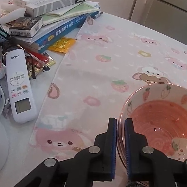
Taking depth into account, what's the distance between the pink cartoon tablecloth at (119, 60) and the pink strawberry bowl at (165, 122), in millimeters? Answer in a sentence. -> As the crow flies, the pink cartoon tablecloth at (119, 60) to the pink strawberry bowl at (165, 122) is 186 mm.
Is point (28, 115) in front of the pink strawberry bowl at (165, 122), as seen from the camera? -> no
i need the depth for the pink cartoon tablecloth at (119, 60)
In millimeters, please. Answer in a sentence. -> From the lens, the pink cartoon tablecloth at (119, 60) is about 304 mm away.
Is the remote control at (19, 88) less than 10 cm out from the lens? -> no
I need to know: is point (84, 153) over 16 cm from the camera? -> no
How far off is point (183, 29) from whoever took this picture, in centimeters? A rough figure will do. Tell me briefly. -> Point (183, 29) is at a depth of 101 cm.
